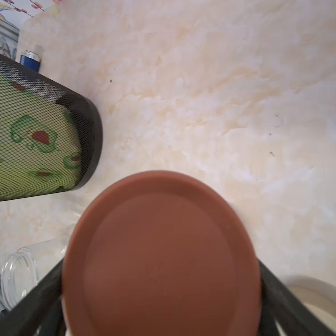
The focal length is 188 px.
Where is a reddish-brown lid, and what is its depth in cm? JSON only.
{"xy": [162, 255], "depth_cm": 7.6}
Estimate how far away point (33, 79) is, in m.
0.29
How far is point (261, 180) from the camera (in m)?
0.21
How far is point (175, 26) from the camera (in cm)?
27.7
